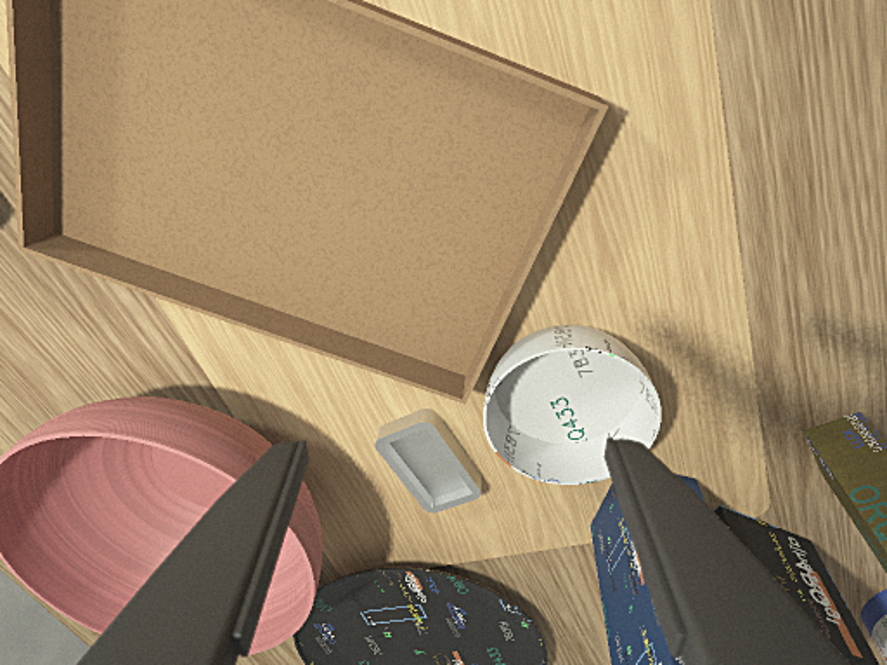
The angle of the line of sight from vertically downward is 31 degrees.
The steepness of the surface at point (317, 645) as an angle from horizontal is 21 degrees.
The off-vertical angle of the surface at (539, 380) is 90 degrees.
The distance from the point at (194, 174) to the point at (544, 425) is 0.25 m.
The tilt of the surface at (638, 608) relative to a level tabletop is 90 degrees.
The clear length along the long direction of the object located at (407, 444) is 0.06 m.
